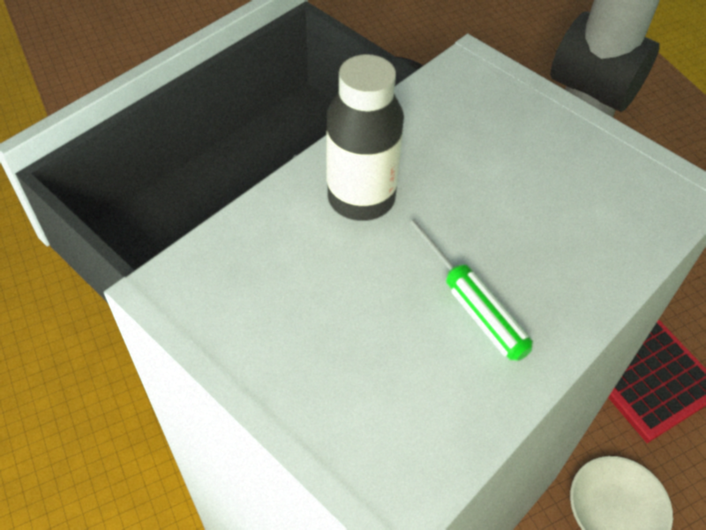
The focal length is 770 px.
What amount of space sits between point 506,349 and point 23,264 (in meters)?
1.695

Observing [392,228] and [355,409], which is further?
[392,228]

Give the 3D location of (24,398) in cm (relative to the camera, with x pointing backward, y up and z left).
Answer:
(-165.5, -28.7, 70.6)

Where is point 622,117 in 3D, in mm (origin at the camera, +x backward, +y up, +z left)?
(-1259, 240, -440)

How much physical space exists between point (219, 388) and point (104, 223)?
269mm

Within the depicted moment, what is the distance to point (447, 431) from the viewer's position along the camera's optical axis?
0.397 m

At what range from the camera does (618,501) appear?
88.0 cm

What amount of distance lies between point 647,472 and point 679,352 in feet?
0.593

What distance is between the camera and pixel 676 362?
3.193ft

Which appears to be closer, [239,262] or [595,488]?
[239,262]

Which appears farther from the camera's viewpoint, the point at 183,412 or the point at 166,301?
the point at 183,412

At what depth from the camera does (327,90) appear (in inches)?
27.98

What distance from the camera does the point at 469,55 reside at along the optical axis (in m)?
0.574

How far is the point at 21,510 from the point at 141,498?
0.232 metres

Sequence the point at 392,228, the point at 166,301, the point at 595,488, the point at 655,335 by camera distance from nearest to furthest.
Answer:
the point at 166,301, the point at 392,228, the point at 595,488, the point at 655,335

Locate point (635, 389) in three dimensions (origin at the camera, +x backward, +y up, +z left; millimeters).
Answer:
(-950, -154, -349)

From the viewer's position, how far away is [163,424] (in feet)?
1.895

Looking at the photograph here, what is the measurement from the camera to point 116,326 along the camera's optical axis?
1.766 metres

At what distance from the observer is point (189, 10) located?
1399 millimetres

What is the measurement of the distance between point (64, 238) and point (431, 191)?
0.266 metres

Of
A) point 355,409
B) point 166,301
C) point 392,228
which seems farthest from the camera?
point 392,228

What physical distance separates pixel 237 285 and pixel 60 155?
0.200 metres

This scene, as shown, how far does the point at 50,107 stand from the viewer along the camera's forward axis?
1243 mm
